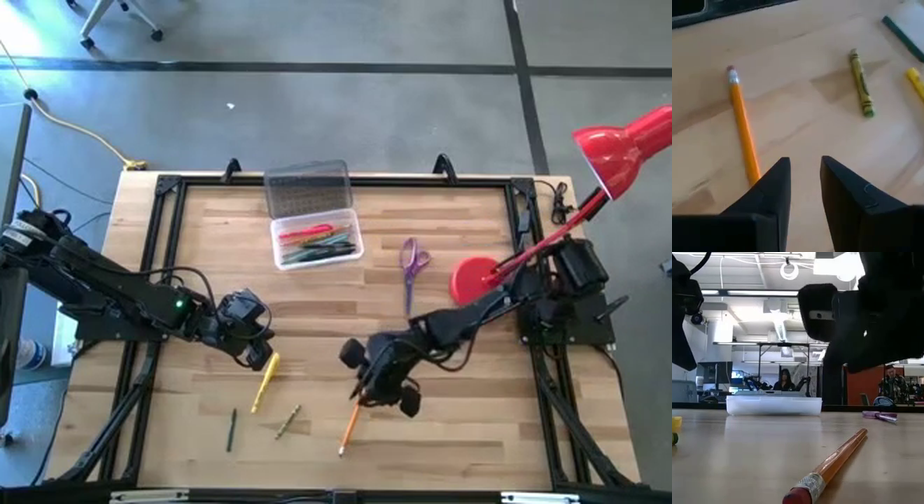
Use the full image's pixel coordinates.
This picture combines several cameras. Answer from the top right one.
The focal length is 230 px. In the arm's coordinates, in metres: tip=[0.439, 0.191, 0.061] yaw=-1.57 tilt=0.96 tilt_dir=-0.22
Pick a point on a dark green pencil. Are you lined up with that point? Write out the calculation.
Dark green pencil: at (907, 40)
Where the gripper would land if lowered straight down: (772, 197)
Offset right in the image ≈ 0.172 m
Offset up in the image ≈ 0.213 m
Image right, in the arm's axes = (cos(yaw), sin(yaw)) = (cos(-1.57), sin(-1.57)) = (0.001, -1.000)
Image up, in the arm's axes = (-sin(yaw), cos(yaw)) = (1.000, 0.001)
Move = offset right * image right + offset up * image up = 0.172 * (0.001, -1.000) + 0.213 * (1.000, 0.001) = (0.213, -0.172) m
Target = tip + move = (0.439, 0.191) + (0.213, -0.172) = (0.652, 0.019) m
Length of the move = sqrt(0.213^2 + (-0.172)^2) = 0.274 m
Lined up (within 0.02 m)? 0.274 >= 0.02, so no
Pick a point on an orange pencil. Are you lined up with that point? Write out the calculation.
Orange pencil: at (741, 120)
Where the gripper would land if lowered straight down: (772, 197)
Offset right in the image ≈ -0.028 m
Offset up in the image ≈ 0.054 m
Image right, in the arm's axes = (cos(yaw), sin(yaw)) = (cos(-1.57), sin(-1.57)) = (0.001, -1.000)
Image up, in the arm's axes = (-sin(yaw), cos(yaw)) = (1.000, 0.001)
Move = offset right * image right + offset up * image up = -0.028 * (0.001, -1.000) + 0.054 * (1.000, 0.001) = (0.054, 0.028) m
Target = tip + move = (0.439, 0.191) + (0.054, 0.028) = (0.493, 0.219) m
Length of the move = sqrt(0.054^2 + 0.028^2) = 0.061 m
Lined up (within 0.02 m)? 0.061 >= 0.02, so no
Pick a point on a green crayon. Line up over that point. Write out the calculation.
Green crayon: at (861, 83)
Where the gripper would land if lowered straight down: (772, 197)
Offset right in the image ≈ 0.086 m
Offset up in the image ≈ 0.119 m
Image right, in the arm's axes = (cos(yaw), sin(yaw)) = (cos(-1.57), sin(-1.57)) = (0.001, -1.000)
Image up, in the arm's axes = (-sin(yaw), cos(yaw)) = (1.000, 0.001)
Move = offset right * image right + offset up * image up = 0.086 * (0.001, -1.000) + 0.119 * (1.000, 0.001) = (0.119, -0.086) m
Target = tip + move = (0.439, 0.191) + (0.119, -0.086) = (0.558, 0.105) m
Length of the move = sqrt(0.119^2 + (-0.086)^2) = 0.147 m
Lined up to begin with (within 0.02 m)? 0.147 >= 0.02, so no
